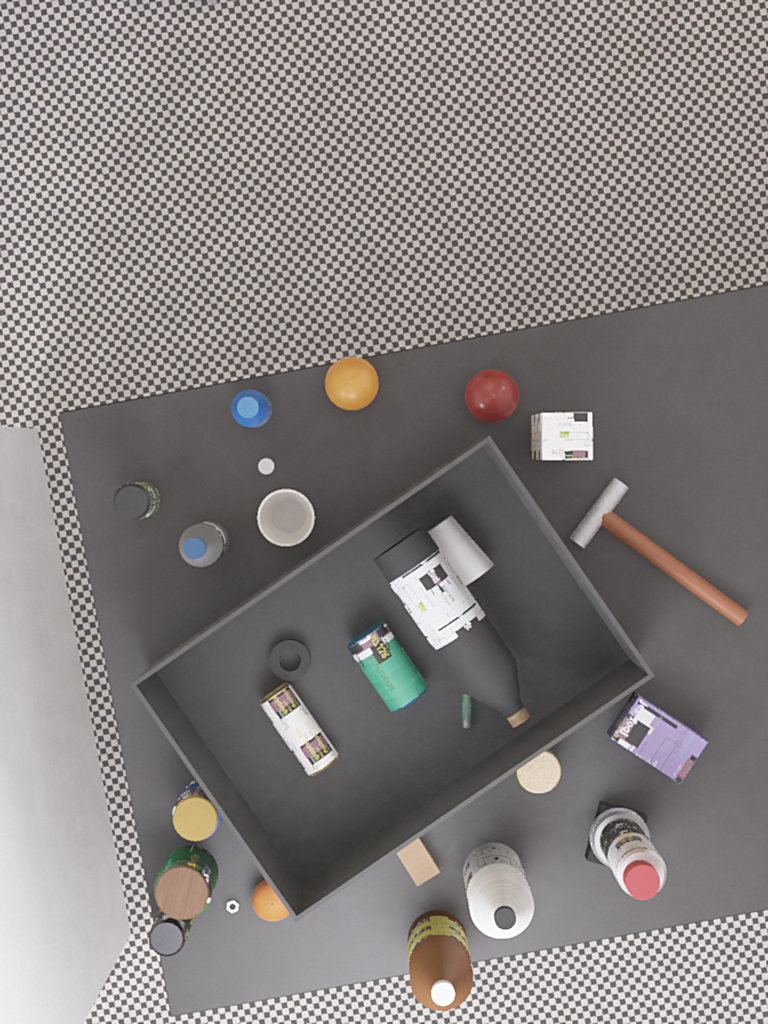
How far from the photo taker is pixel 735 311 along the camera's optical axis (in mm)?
3034

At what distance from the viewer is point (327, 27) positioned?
145.95 inches

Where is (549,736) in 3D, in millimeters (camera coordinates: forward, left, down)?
(2876, -231, 313)

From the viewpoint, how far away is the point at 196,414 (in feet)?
9.97

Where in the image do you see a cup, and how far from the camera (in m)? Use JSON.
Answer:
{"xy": [285, 517], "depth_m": 3.038}

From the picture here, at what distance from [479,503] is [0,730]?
767 mm

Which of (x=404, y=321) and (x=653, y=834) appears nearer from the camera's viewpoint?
(x=653, y=834)

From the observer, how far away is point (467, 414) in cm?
303.8

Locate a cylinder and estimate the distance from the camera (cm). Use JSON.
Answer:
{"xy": [641, 879], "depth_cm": 270.2}

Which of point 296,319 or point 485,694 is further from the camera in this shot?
point 296,319

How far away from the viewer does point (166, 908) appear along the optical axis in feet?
9.56

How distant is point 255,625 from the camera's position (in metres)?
3.04

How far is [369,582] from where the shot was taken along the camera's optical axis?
304.2 cm

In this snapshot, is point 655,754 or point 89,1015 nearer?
point 655,754

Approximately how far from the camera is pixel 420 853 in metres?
3.03

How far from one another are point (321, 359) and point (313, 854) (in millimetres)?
1031

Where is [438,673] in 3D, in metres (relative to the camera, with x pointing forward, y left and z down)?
(3.046, -0.081, 0.239)

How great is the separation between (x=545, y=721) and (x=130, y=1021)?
119.8 centimetres

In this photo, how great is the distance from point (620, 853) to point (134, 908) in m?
1.28
